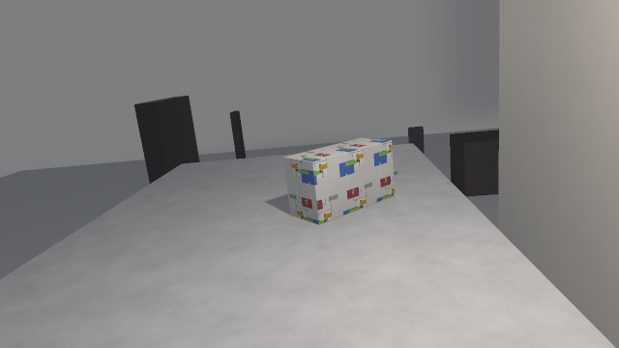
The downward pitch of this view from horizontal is 14°.
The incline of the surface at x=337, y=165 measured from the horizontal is 90°.
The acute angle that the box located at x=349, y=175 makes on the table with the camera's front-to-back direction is 53°.
